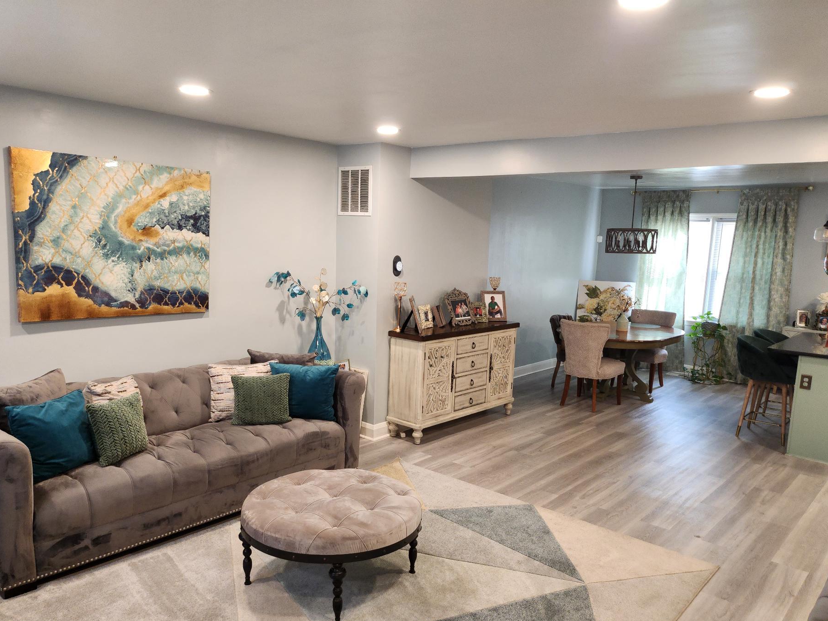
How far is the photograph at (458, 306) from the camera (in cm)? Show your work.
Edges: (456, 287), (456, 325)
Physical size ~ 36.8 cm
Size in the image = 325 - 287 = 38 px
Focal length ~ 650 px
Depth = focal length * physical size / size in the image = 650 * 36.8 / 38 = 629.5 cm
